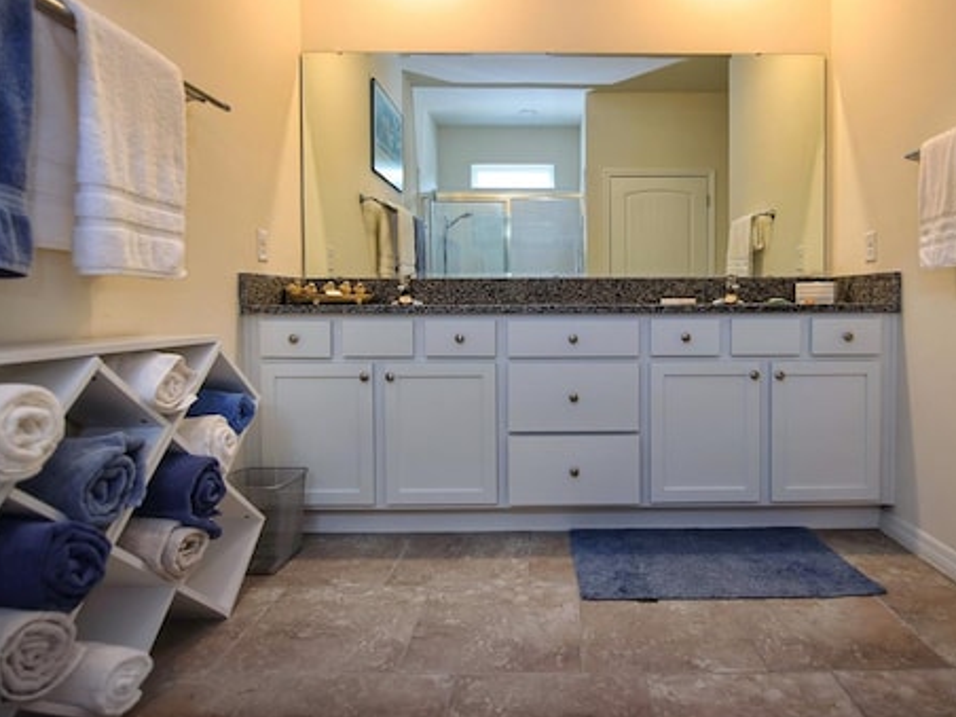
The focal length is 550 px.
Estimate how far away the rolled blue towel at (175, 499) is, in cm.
123.4
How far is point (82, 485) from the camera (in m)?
1.00
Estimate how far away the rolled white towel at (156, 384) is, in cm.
121.2
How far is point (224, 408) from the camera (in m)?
1.51
